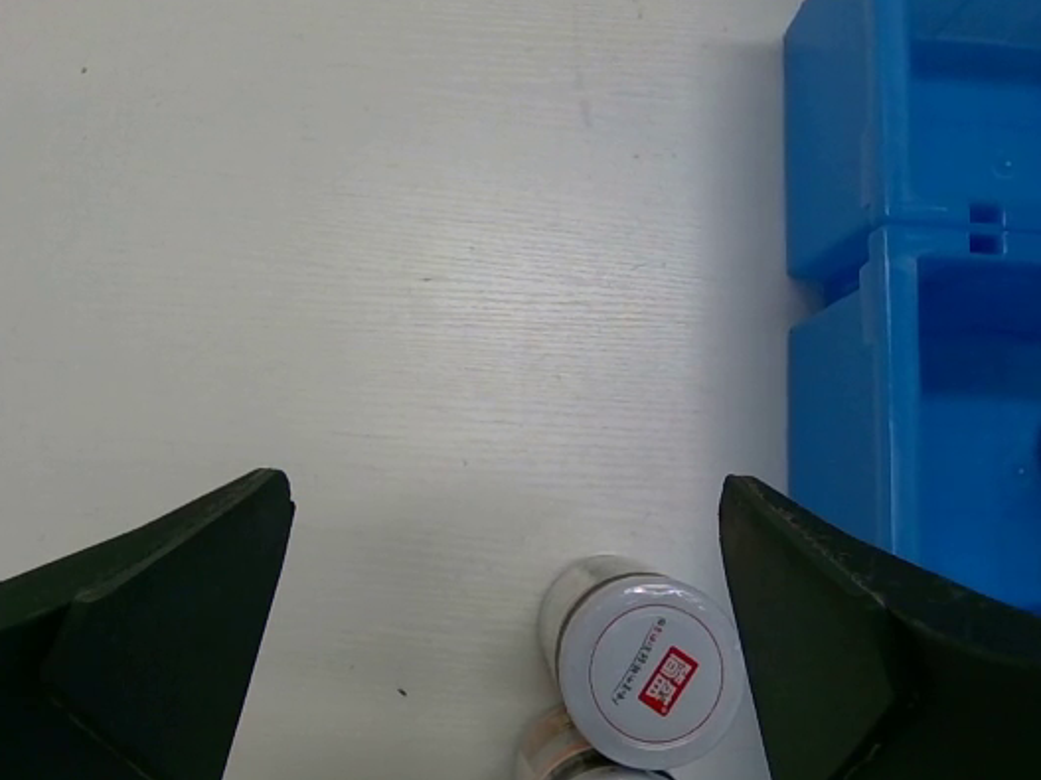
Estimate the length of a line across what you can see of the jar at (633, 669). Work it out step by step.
Real span ≈ 5.9 cm
Edge pixels: (598, 749), (673, 581)
Span in the image = √((673 − 598)² + (749 − 581)²) = 184 px
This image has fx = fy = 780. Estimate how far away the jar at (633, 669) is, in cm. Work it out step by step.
Depth = focal length × real span ÷ span in the image = 780 × 5.9 ÷ 184 = 25.0 cm
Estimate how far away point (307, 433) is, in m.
0.346
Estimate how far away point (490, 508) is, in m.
0.348
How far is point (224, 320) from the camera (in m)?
0.350
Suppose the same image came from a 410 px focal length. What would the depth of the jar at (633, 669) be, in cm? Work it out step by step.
Depth = focal length × real span ÷ span in the image = 410 × 5.9 ÷ 184 = 13.1 cm
